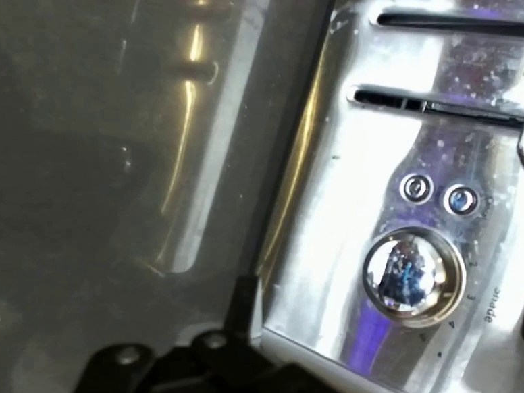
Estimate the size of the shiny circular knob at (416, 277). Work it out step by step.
True size: about 4.0 cm
Opposite edges: (368, 253), (457, 298)
Size in pixels = sqrt((457 - 368)^2 + (298 - 253)^2) = 100 px
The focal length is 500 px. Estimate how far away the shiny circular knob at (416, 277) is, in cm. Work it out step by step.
Depth = focal length * true size / size in pixels = 500 * 4.0 / 100 = 20.0 cm
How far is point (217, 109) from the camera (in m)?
0.233
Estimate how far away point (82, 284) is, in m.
0.206
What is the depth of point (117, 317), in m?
0.224
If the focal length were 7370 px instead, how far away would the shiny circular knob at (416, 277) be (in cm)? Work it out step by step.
Depth = focal length * true size / size in pixels = 7370 * 4.0 / 100 = 294.8 cm
